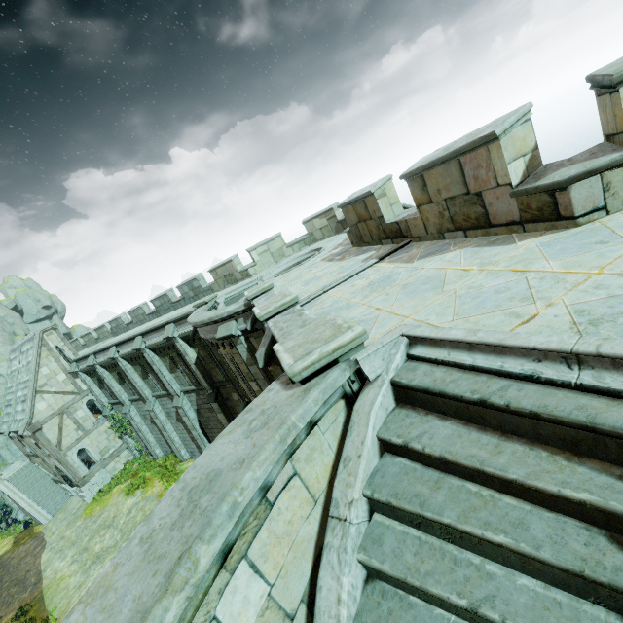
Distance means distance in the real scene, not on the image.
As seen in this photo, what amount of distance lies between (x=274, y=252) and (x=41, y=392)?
21589 mm

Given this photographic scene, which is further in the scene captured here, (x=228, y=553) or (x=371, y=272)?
(x=371, y=272)

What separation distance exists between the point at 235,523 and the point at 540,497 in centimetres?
207

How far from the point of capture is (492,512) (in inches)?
84.4

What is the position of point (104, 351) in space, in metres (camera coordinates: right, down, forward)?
(-14.90, 2.91, 22.44)

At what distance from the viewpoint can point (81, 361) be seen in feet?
82.1

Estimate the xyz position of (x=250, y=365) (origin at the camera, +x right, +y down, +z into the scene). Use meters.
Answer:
(-2.15, 1.91, 11.02)

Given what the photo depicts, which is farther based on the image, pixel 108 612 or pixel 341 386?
pixel 341 386

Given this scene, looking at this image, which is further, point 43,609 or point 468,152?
point 43,609

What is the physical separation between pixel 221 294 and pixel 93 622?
53.6ft

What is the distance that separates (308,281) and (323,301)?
271cm

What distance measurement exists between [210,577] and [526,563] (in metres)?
2.02

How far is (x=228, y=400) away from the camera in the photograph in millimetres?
18438

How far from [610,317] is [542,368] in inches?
24.9

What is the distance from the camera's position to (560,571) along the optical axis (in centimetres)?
183

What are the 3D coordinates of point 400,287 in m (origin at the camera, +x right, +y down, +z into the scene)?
(1.39, -0.37, 4.84)

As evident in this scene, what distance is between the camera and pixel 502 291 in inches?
129

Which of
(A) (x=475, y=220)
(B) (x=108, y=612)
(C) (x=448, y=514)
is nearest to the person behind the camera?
(B) (x=108, y=612)

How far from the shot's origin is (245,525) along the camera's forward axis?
2.31 meters

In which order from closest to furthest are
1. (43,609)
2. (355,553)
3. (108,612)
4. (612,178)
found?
(108,612) → (355,553) → (612,178) → (43,609)

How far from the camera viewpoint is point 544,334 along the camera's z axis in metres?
2.25

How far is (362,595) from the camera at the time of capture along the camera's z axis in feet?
8.42

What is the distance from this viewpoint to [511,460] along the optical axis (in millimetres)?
2141
